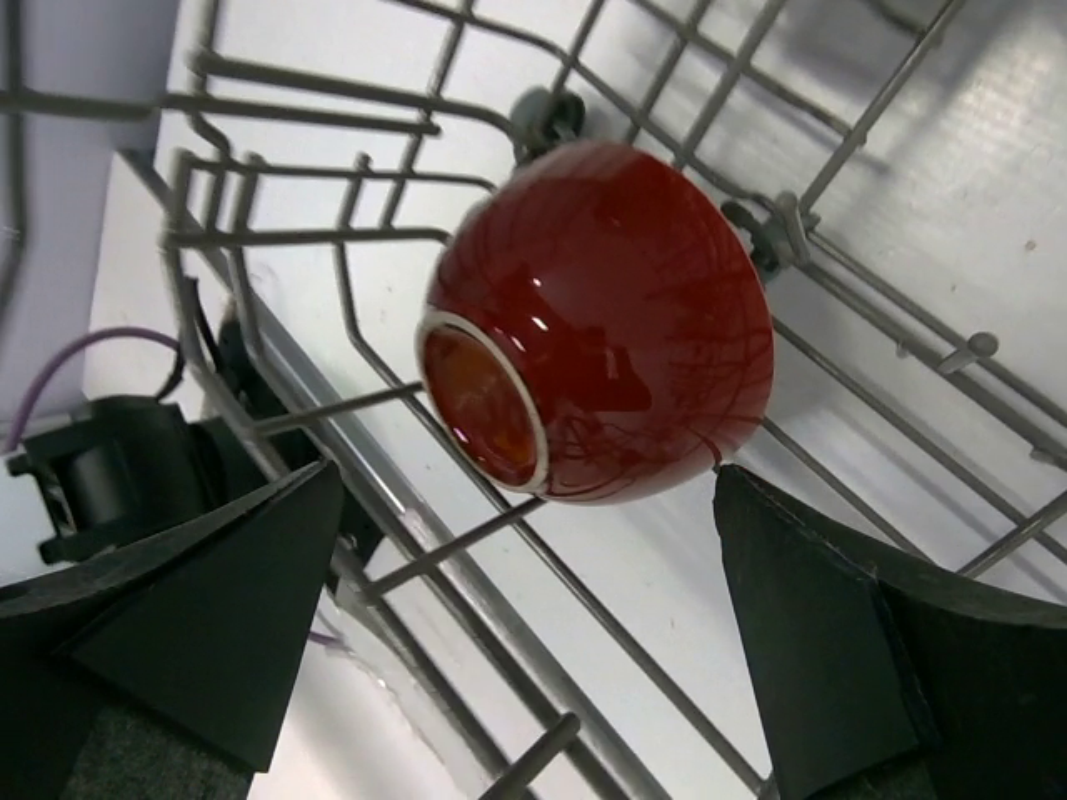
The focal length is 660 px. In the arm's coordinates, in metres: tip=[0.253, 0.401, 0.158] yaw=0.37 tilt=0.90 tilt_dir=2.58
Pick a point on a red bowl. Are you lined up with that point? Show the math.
Red bowl: at (594, 349)
Going straight down, the gripper lands at: (592, 450)
Offset right in the image ≈ 0.002 m
Offset up in the image ≈ 0.027 m
Image right, in the arm's axes = (cos(yaw), sin(yaw)) = (cos(0.37), sin(0.37)) = (0.932, 0.362)
Image up, in the arm's axes = (-sin(yaw), cos(yaw)) = (-0.362, 0.932)
Move = offset right · image right + offset up · image up = 0.002 · (0.932, 0.362) + 0.027 · (-0.362, 0.932) = (-0.008, 0.026) m
Target = tip + move = (0.253, 0.401) + (-0.008, 0.026) = (0.245, 0.427) m
Distance to move = √((-0.008)² + 0.026²) = 0.027 m
Lined up (within 0.02 m)? 0.027 ≥ 0.02, so no
